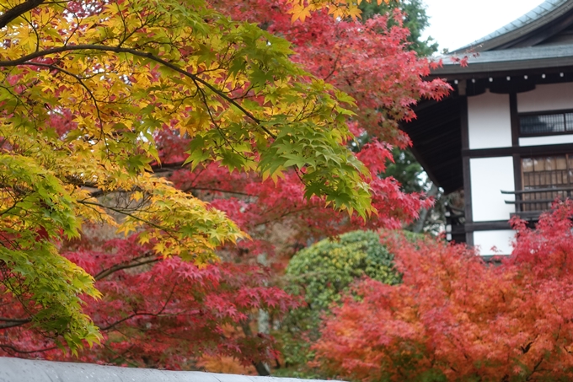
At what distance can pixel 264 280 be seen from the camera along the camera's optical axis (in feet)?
32.1

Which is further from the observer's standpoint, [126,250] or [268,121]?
[126,250]

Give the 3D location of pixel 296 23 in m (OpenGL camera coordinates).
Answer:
(0.12, 2.04, -8.41)

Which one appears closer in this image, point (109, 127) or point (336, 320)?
point (109, 127)

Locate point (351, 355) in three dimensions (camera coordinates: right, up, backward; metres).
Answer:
(1.15, -2.89, -12.11)

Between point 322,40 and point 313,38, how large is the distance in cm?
11

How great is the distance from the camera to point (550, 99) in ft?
44.1

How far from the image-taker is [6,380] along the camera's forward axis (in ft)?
8.60

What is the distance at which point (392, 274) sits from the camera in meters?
18.6

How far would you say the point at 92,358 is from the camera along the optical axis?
27.5 feet

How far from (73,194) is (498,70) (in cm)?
941

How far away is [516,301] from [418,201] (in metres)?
2.29

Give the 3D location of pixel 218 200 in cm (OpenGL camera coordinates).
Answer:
(-86, -12, -877)

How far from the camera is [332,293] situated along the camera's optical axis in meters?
18.5

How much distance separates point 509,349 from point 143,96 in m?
6.82

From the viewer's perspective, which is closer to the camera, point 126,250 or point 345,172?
point 345,172

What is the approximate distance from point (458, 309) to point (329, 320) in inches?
176

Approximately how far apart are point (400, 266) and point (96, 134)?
25.6 feet

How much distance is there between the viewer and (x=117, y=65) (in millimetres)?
4848

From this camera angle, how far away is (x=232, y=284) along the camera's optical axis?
354 inches

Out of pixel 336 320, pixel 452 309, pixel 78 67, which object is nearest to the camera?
pixel 78 67

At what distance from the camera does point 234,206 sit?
28.3ft

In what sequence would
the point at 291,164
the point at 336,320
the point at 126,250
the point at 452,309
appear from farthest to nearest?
the point at 336,320, the point at 452,309, the point at 126,250, the point at 291,164
